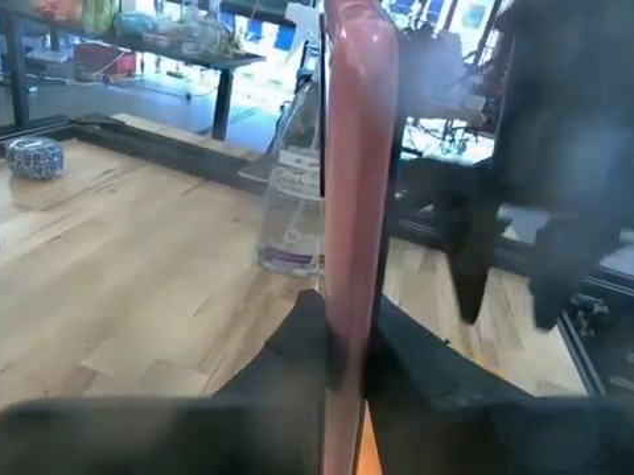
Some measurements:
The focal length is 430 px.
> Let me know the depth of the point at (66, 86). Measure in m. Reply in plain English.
From the lens, the point at (66, 86) is about 3.536 m away.
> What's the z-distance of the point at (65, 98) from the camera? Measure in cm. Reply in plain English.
The range from the camera to the point at (65, 98) is 324.2 cm.
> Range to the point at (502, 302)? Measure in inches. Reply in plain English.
Measured from the camera, the point at (502, 302) is 21.4 in away.
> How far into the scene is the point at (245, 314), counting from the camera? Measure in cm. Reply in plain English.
Looking through the camera, the point at (245, 314) is about 40.5 cm away.
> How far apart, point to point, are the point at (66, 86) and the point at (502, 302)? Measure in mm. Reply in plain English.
Straight-line distance, the point at (66, 86) to the point at (502, 302): 4038 mm.
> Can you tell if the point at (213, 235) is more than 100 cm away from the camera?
no
